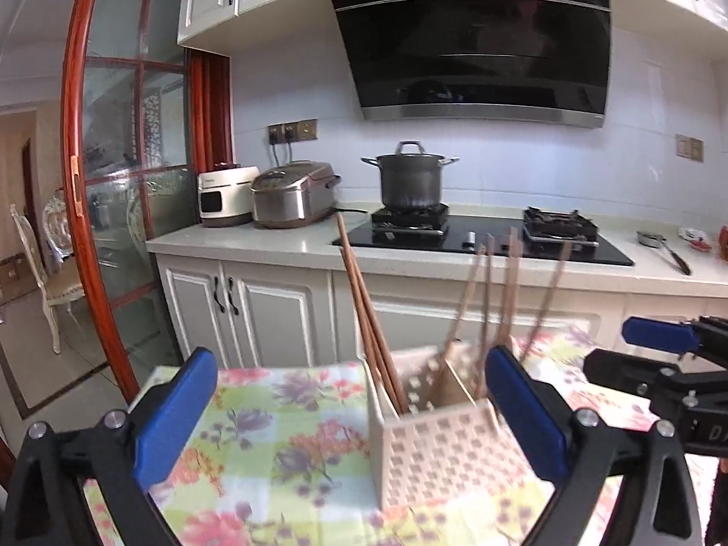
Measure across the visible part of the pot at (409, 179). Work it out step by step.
True span ≈ 25.1 cm
Edge pixels: (361, 159), (440, 189)
Apparent span = √((440 - 361)² + (189 - 159)²) = 85 px
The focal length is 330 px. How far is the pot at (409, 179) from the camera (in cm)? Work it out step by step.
Distance from the camera = focal length × true span / apparent span = 330 × 25.1 / 85 = 97.4 cm
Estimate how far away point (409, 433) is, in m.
0.21
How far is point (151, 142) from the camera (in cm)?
119.6
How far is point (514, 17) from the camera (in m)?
0.69
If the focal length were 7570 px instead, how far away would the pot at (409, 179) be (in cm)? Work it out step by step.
Distance from the camera = focal length × true span / apparent span = 7570 × 25.1 / 85 = 2235.4 cm
